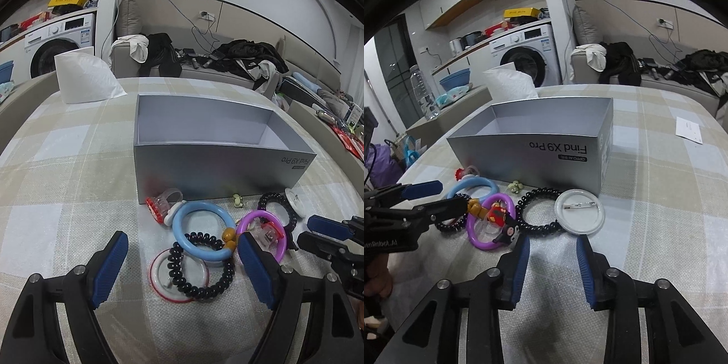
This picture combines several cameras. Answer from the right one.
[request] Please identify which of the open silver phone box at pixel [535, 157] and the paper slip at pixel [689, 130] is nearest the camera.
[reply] Should be the open silver phone box.
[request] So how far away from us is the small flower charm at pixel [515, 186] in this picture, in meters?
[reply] The depth is 0.179 m.
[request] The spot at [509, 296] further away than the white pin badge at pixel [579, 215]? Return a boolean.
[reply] False
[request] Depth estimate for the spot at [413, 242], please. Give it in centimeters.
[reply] It's roughly 8.4 cm from the lens.
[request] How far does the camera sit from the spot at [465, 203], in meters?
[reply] 0.147 m, roughly.
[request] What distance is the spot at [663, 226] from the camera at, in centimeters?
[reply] Looks like 11.6 cm.
